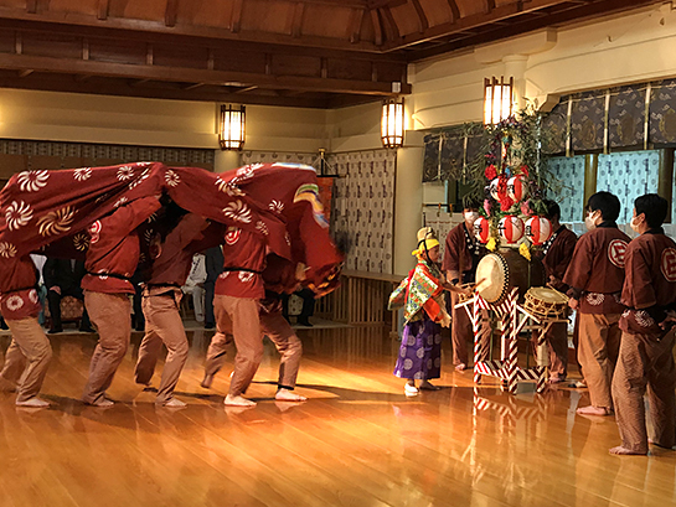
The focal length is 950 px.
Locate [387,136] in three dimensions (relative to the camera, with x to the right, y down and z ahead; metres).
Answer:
(0.68, -1.59, 12.99)

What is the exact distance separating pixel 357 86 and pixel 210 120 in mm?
2895

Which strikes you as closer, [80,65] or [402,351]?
[402,351]

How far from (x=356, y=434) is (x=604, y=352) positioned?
2.21 m

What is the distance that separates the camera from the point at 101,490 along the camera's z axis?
5.17 meters

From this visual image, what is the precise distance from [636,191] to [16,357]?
7525 mm

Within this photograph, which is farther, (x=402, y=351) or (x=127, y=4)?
(x=127, y=4)

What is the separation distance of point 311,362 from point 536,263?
2.65 metres

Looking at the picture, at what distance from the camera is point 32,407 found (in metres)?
7.35

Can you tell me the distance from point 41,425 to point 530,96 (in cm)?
641

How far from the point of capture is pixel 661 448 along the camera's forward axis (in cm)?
645

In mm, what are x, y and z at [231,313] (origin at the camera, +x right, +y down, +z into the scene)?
(-837, 467, 7478)

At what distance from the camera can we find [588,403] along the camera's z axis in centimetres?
800

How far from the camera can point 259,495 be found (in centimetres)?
515

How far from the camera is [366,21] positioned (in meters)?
11.9

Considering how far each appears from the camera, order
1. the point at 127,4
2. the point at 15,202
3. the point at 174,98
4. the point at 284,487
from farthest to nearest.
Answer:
the point at 174,98, the point at 127,4, the point at 15,202, the point at 284,487

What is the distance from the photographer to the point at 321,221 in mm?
7689

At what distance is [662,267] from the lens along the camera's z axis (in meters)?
6.08

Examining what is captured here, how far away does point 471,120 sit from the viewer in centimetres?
1156

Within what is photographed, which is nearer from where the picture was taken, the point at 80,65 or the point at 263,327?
the point at 263,327

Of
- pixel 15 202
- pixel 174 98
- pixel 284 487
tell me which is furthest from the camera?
pixel 174 98

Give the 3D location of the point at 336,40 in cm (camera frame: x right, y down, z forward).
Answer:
(-2, -264, 1177)

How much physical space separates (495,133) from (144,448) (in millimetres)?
4882
